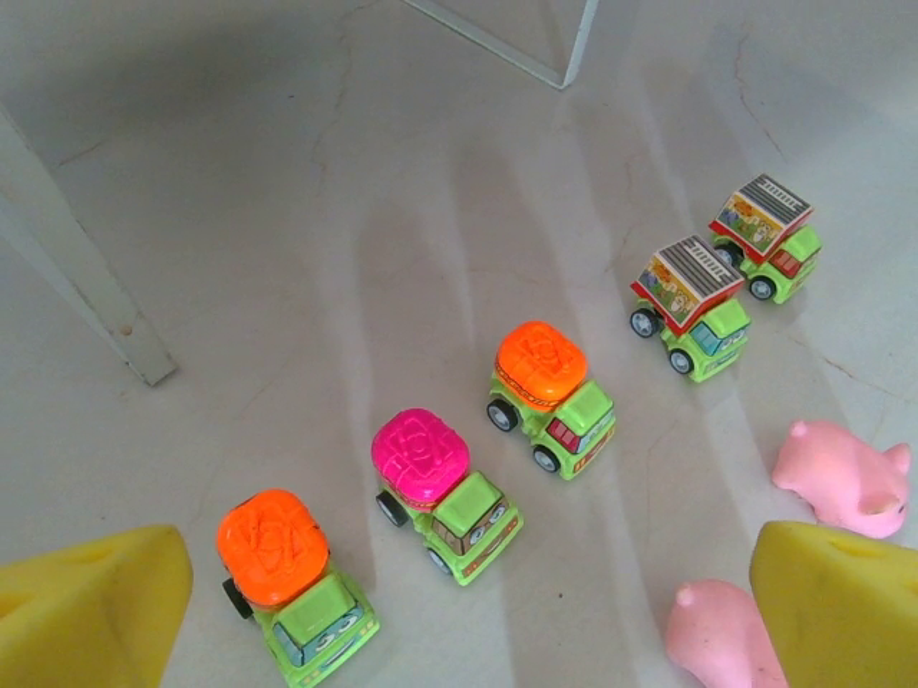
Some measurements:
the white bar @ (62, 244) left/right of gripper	left
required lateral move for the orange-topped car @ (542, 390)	right
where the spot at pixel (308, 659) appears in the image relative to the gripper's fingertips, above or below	below
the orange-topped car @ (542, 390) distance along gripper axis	94 millimeters
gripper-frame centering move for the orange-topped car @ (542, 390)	right by 25 millimeters, down by 24 millimeters
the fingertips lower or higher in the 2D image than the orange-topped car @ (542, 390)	lower
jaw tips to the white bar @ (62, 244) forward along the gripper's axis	75 millimeters
